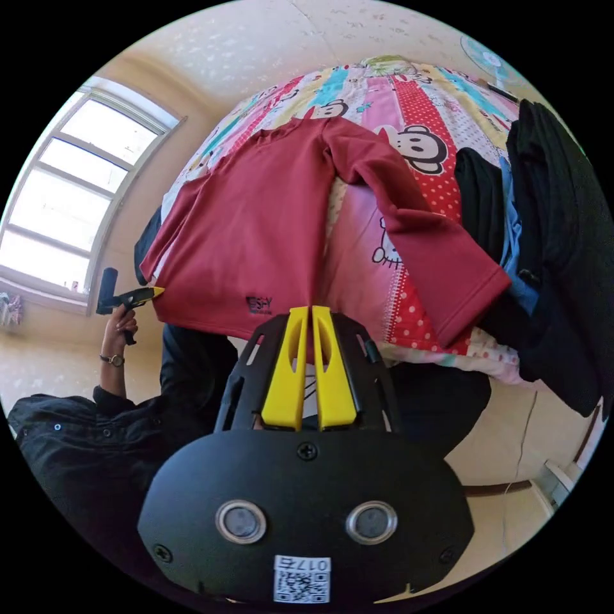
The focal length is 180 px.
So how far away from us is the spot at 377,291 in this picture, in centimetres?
Approximately 19.2 centimetres.
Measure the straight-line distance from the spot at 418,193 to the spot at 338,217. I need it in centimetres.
Approximately 11.4 centimetres.
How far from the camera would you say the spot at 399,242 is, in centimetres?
Approximately 17.3 centimetres.
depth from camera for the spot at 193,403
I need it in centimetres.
Approximately 31.1 centimetres.
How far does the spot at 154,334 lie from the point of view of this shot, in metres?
Approximately 1.130 metres.
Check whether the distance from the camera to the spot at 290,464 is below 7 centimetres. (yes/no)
Yes.
